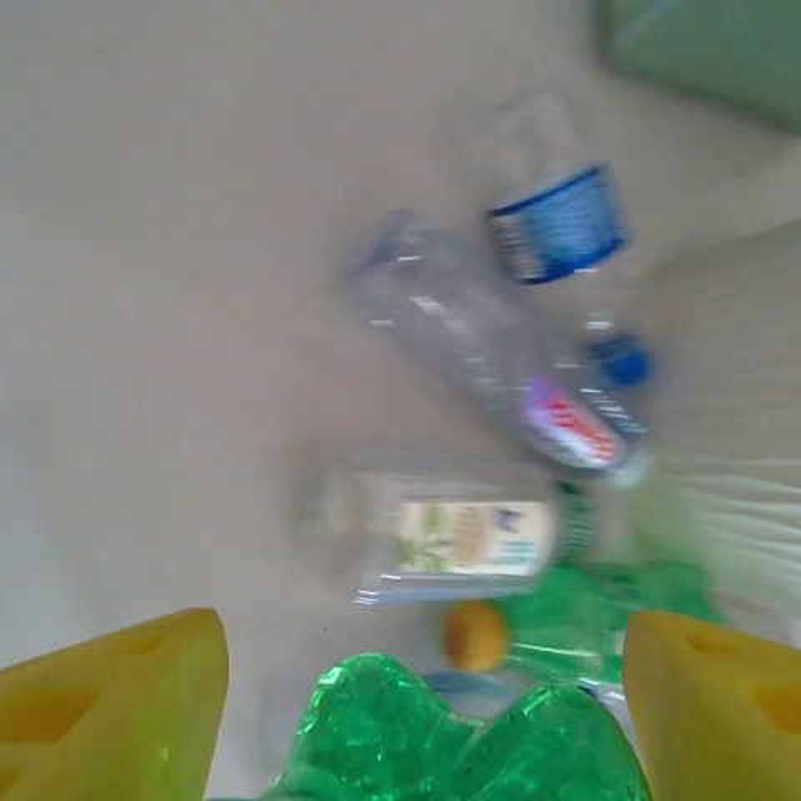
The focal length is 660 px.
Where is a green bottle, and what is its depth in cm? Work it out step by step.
Position in the image: (559, 633)
Opposite edges: (580, 568), (586, 680)
Apparent size = sqrt((586 - 580)^2 + (680 - 568)^2) = 112 px
Physical size ≈ 4.9 cm
Depth = focal length * physical size / apparent size = 660 * 4.9 / 112 = 28.9 cm
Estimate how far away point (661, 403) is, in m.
0.340
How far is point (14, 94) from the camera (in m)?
0.235
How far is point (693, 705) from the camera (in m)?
0.071
